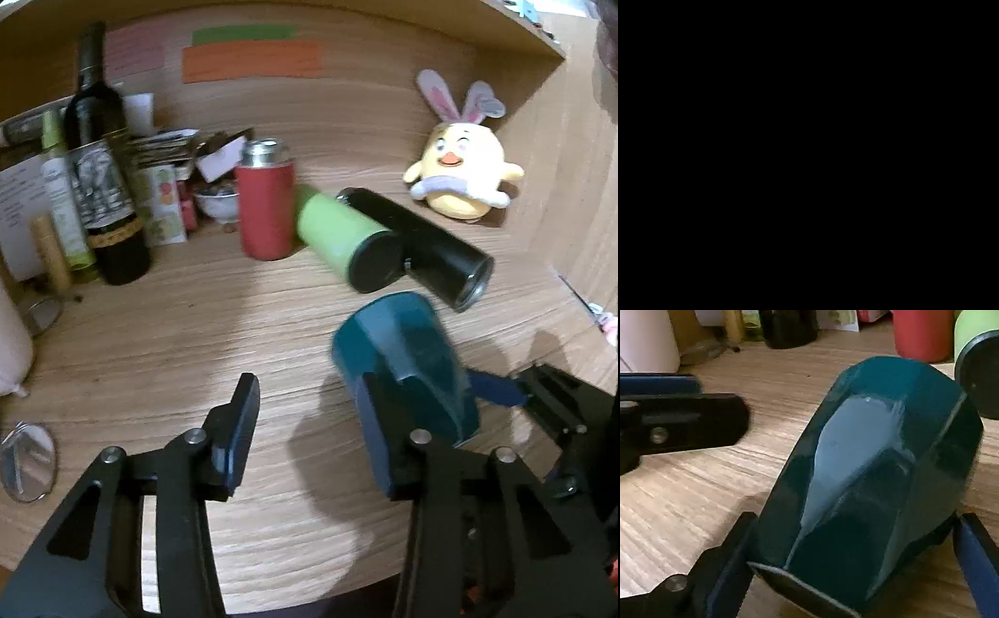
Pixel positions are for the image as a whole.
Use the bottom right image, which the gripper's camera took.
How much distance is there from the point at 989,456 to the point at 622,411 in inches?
7.16

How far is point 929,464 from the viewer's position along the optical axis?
0.09 m

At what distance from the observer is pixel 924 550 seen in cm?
9.3

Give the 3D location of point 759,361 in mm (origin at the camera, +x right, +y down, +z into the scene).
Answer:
(-59, -115, 352)

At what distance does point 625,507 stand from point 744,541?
141 millimetres

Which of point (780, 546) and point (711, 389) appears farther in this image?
point (711, 389)

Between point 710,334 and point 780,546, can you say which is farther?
point 710,334

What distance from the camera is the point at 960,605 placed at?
10.8 cm

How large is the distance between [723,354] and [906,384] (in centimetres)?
35.2

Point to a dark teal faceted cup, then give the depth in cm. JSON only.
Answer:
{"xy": [873, 478], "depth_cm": 8.9}

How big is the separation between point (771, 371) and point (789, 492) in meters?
0.25

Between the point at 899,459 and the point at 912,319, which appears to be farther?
the point at 912,319

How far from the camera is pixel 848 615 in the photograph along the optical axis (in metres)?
0.09

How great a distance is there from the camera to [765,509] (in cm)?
10.2

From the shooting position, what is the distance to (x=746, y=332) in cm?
42.1

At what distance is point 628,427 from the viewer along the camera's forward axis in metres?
0.08

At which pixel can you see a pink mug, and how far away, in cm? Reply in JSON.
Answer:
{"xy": [632, 320], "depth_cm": 29.0}

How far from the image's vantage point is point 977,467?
0.16m

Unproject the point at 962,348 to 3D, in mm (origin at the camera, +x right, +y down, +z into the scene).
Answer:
(96, -73, 178)
